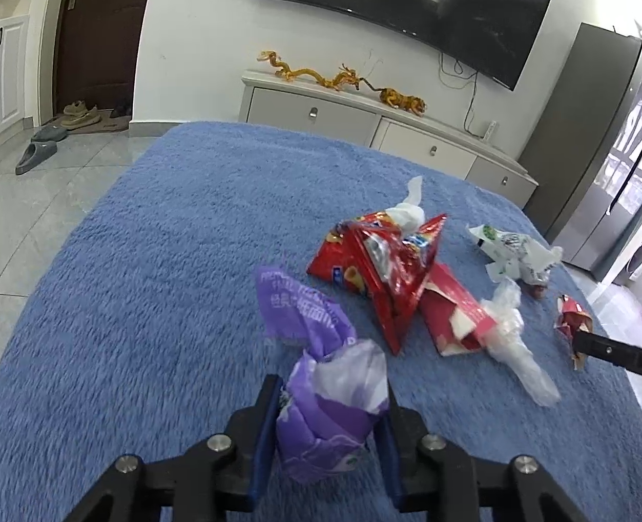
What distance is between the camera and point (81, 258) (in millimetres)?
174

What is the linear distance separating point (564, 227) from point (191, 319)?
6.883 feet

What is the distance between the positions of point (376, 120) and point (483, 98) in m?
0.84

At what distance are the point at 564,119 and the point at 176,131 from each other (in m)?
2.23

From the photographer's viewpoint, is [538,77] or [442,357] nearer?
[442,357]

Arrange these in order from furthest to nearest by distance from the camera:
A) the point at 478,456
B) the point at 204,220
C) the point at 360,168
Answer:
the point at 360,168, the point at 204,220, the point at 478,456

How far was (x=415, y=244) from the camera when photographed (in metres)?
0.18

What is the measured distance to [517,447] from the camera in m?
0.14

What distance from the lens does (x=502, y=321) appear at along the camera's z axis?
7.46 inches

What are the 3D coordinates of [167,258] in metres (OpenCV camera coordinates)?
(-0.103, -0.004, 0.195)

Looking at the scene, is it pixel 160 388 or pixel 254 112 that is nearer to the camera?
pixel 160 388

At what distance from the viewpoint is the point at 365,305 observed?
0.671ft

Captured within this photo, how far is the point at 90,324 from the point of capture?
0.14 metres

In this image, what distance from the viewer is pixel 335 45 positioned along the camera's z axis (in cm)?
131.5

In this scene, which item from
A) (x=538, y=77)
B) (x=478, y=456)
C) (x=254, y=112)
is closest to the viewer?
(x=478, y=456)

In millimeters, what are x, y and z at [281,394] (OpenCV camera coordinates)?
(-15, 48, 106)

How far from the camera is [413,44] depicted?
1.34 metres

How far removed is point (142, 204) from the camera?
232 mm

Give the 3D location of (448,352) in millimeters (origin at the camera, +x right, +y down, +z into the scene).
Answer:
(82, 57, 185)

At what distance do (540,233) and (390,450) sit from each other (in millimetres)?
2154

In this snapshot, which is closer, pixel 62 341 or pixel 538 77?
pixel 62 341

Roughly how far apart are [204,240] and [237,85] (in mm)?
1507

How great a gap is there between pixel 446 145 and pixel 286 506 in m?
1.70
